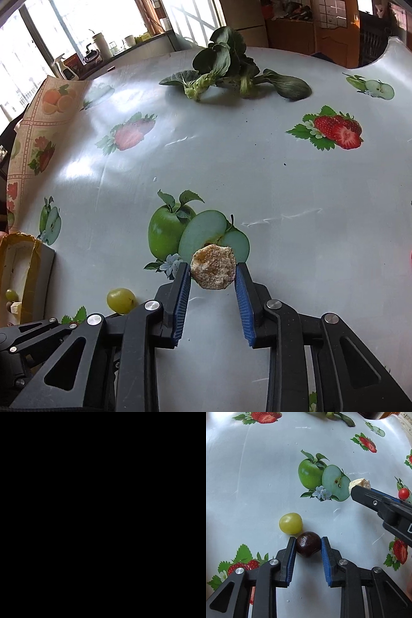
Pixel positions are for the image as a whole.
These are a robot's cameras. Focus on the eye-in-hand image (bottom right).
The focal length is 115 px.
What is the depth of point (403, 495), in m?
0.20
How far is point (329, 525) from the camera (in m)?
0.15
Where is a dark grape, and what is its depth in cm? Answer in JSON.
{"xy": [308, 547], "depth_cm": 11.1}
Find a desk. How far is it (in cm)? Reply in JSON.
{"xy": [257, 481], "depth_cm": 13.4}
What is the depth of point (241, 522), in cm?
11.8
